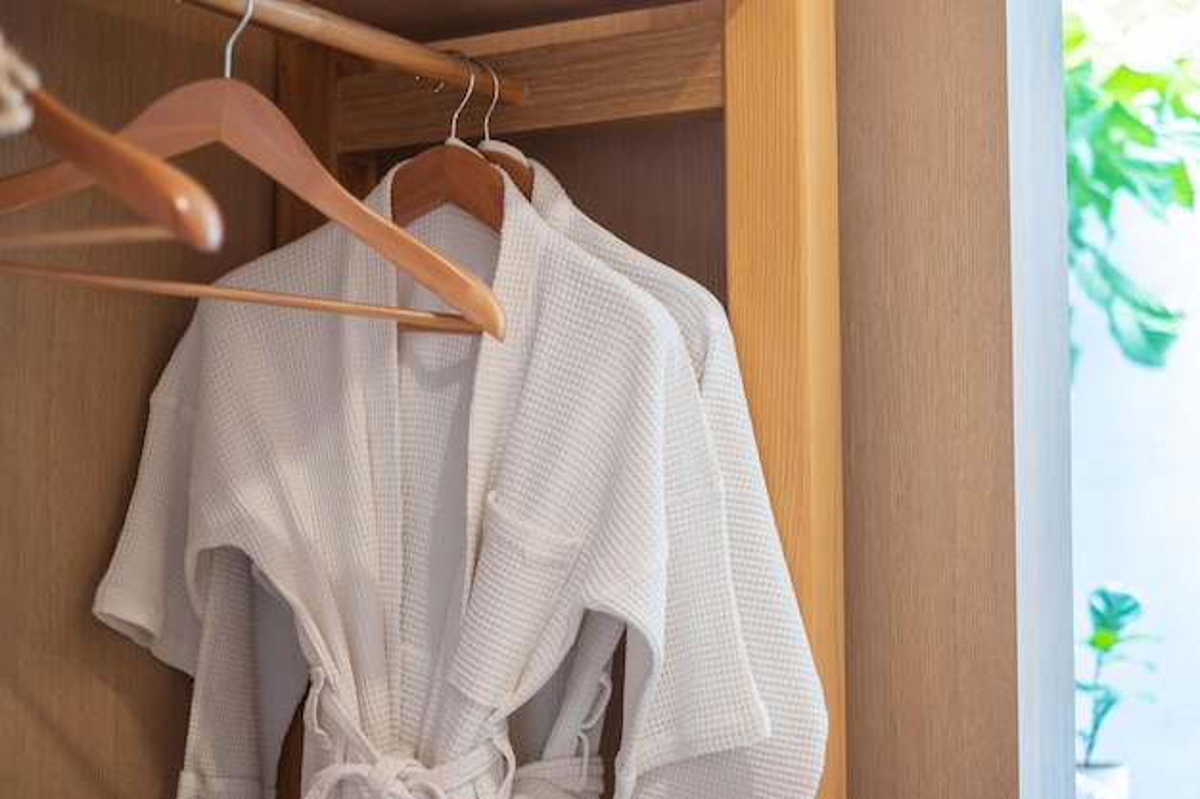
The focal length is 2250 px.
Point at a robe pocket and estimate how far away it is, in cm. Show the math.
Location: (508, 602)
Edges: (478, 700), (533, 524)
Span in pixels = √((533 − 478)² + (700 − 524)²) = 184 px
True span ≈ 16.4 cm
Depth = focal length × true span / span in pixels = 2250 × 16.4 / 184 = 200.5 cm
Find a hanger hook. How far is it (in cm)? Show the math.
Location: (468, 89)
Edges: (457, 136), (466, 54)
Span in pixels = √((466 − 457)² + (136 − 54)²) = 82 px
True span ≈ 8.0 cm
Depth = focal length × true span / span in pixels = 2250 × 8.0 / 82 = 219.5 cm
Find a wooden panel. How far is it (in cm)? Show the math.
Location: (556, 91)
Edges: (338, 121), (717, 64)
Span in pixels = √((717 − 338)² + (121 − 64)²) = 383 px
True span ≈ 37.7 cm
Depth = focal length × true span / span in pixels = 2250 × 37.7 / 383 = 221.5 cm
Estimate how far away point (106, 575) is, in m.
2.155
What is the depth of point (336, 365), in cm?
214.8
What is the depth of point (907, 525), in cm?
225.0
